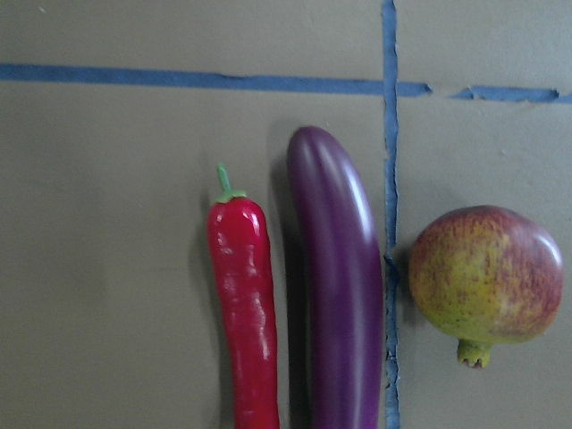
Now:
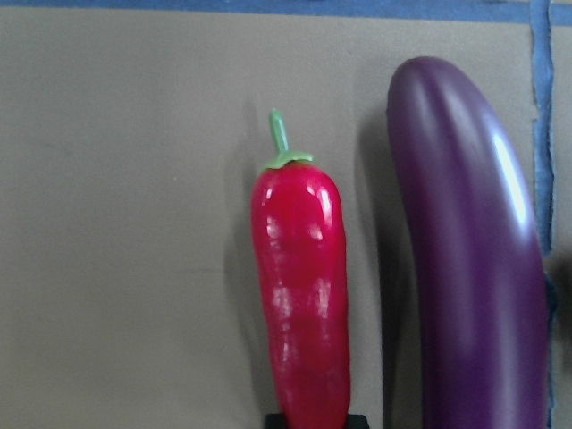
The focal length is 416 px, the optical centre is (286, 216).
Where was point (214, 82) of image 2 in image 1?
[169, 138]
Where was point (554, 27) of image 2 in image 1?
[399, 97]
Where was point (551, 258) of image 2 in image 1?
[396, 249]
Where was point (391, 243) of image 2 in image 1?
[295, 245]
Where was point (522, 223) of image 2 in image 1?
[367, 233]
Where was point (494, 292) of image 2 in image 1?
[350, 275]
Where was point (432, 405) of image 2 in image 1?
[317, 344]
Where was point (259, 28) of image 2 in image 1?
[200, 98]
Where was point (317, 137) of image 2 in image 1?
[243, 175]
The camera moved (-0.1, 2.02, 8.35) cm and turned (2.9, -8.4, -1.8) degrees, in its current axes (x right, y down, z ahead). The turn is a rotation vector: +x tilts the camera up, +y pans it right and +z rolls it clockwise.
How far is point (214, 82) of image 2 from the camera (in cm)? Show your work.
Match in image 1: (169, 138)
Lens distortion: small
Corrected for the turn = (169, 138) rotated by (-2.9, 8.4, 1.8) degrees = (235, 159)
Disparity in y = 159 − 82 = 77 px
Pixels from centre = 159 − 216 = -57 px
Depth = (focal length × move down − pixels from centre × move ahead) / disparity = (416 × 2.02 − (-57) × 8.35) / 77 = (840.32 − (-475.95)) / 77 = 1316.27 / 77 = 17.1 cm
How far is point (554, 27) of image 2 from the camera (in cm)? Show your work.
Match in image 1: (399, 97)
Lens distortion: small
Corrected for the turn = (399, 97) rotated by (-2.9, 8.4, 1.8) degrees = (469, 119)
Disparity in y = 119 − 27 = 92 px
Pixels from centre = 119 − 216 = -97 px
Depth = (focal length × move down − pixels from centre × move ahead) / disparity = (416 × 2.02 − (-97) × 8.35) / 92 = (840.32 − (-809.95)) / 92 = 1650.27 / 92 = 17.9 cm
